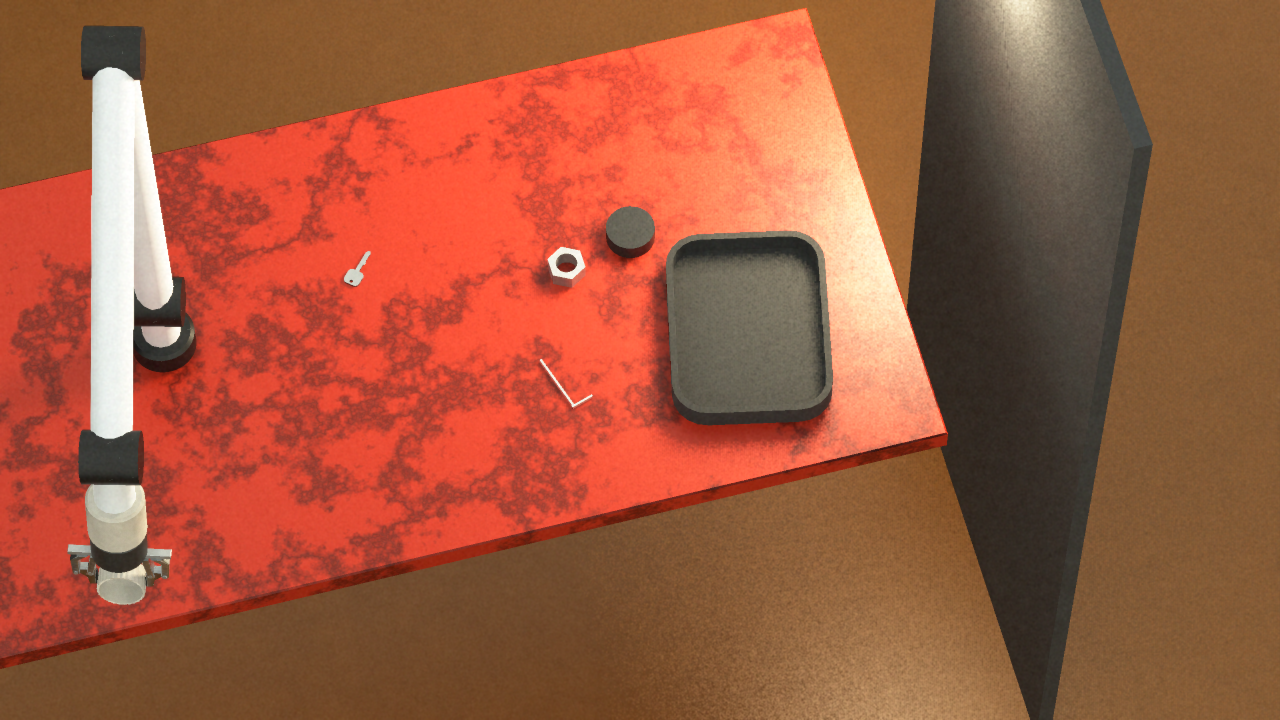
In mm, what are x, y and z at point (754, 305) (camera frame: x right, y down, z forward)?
(130, -62, 5483)

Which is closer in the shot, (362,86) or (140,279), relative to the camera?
(140,279)

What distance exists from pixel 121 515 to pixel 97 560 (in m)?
0.091

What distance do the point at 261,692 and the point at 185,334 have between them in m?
0.940

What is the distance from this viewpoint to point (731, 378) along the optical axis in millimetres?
5438

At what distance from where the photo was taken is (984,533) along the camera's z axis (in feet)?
20.485

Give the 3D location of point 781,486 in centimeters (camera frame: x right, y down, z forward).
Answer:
(18.8, 16.8, 639.0)

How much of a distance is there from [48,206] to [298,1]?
1265 mm

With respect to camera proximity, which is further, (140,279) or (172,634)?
(172,634)

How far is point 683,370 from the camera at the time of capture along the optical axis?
5.443 m

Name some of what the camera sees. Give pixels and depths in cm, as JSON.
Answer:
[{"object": "nut", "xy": [566, 276], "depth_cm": 548.2}, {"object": "hex key", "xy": [561, 389], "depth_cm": 543.1}]

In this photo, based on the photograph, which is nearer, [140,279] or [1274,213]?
[140,279]

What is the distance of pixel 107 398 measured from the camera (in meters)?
4.900

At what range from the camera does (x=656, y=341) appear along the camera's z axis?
17.928 feet

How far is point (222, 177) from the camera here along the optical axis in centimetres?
557.0

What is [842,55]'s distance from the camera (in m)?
6.712

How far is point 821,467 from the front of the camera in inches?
212.52

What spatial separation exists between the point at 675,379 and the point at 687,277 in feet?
0.490
